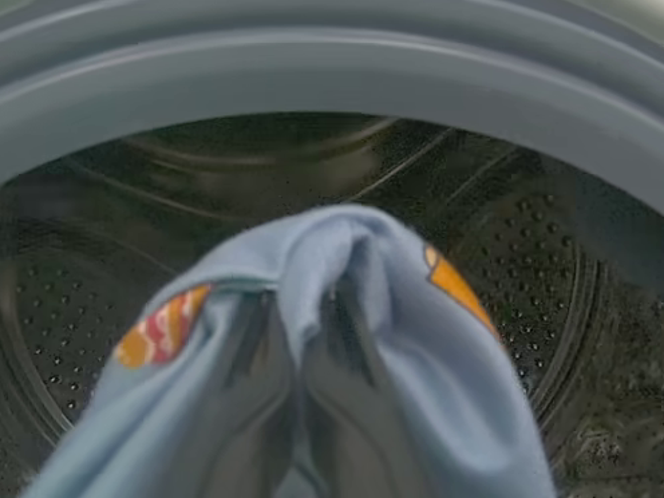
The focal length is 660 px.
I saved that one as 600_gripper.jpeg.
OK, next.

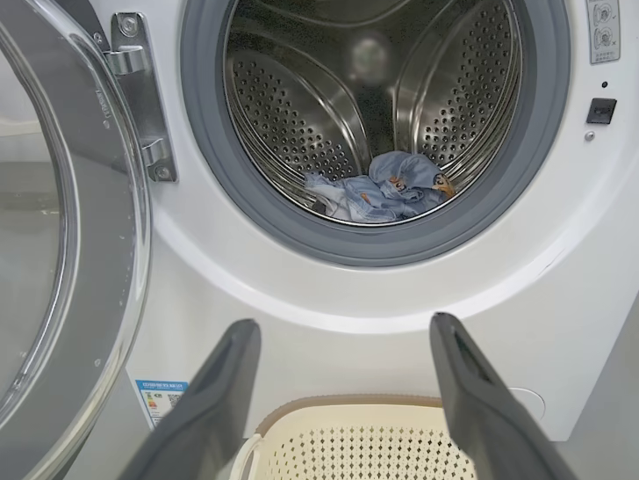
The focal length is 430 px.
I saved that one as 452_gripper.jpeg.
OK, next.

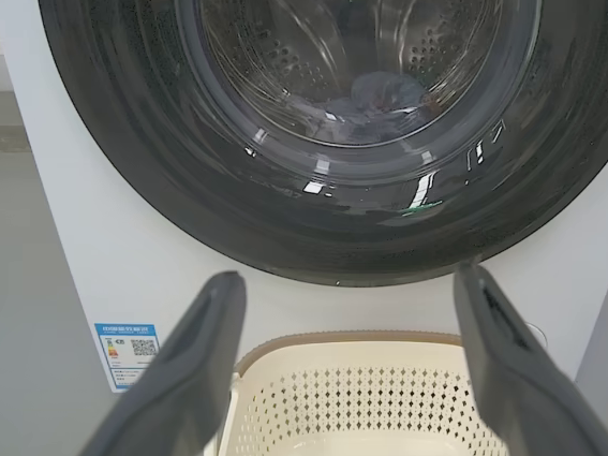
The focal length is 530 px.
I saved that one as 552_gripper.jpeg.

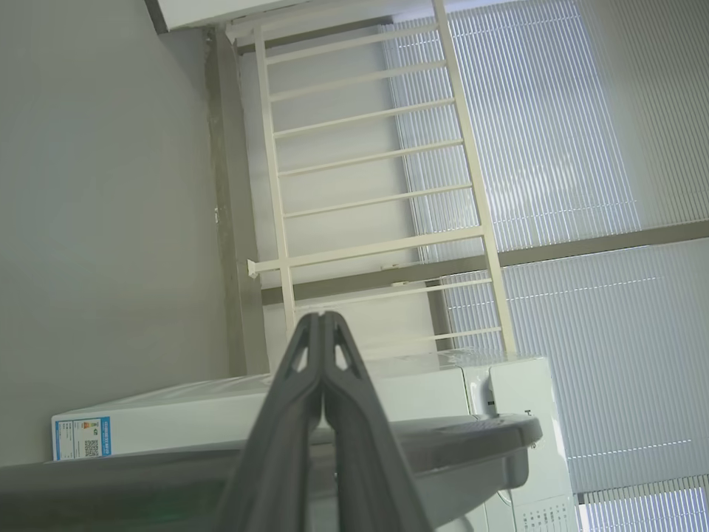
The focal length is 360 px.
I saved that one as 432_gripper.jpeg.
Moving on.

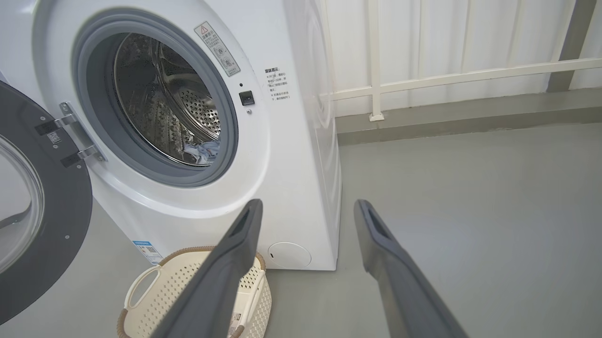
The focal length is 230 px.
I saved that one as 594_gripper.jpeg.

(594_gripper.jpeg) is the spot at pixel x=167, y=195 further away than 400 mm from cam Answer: yes
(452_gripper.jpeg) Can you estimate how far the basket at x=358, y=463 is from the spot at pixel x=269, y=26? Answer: approx. 603 mm
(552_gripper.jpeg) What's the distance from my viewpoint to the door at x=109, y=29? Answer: approx. 410 mm
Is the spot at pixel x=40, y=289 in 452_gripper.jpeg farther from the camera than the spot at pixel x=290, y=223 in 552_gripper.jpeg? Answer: no
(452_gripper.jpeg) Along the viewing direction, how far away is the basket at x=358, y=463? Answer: approx. 521 mm
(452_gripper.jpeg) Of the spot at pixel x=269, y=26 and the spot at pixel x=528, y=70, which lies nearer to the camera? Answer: the spot at pixel x=528, y=70
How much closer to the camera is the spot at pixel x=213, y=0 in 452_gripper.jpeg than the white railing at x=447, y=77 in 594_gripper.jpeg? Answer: 702 mm
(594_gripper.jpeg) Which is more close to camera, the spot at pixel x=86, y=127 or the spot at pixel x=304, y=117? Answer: the spot at pixel x=304, y=117
